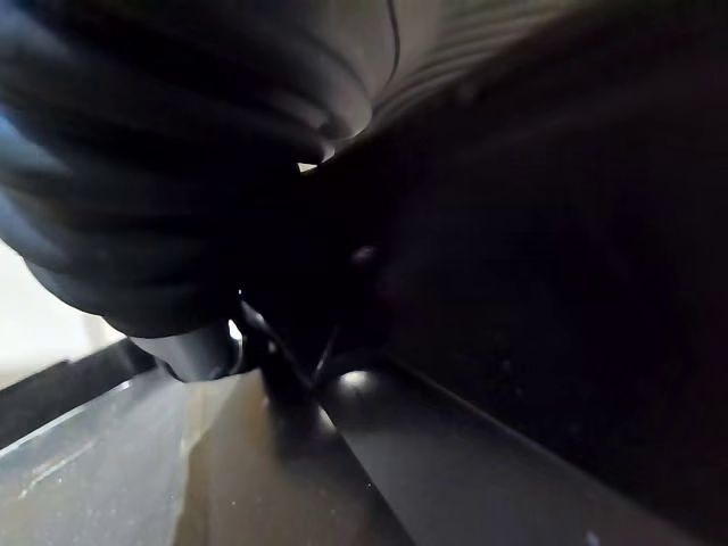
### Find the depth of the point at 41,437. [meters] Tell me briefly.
The point at 41,437 sits about 0.106 metres away.

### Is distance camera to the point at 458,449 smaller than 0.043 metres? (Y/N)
N

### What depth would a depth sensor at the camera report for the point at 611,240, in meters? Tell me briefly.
0.081 metres, roughly.

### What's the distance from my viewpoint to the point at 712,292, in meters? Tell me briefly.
Approximately 0.069 metres.

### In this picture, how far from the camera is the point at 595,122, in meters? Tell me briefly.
Around 0.082 metres.

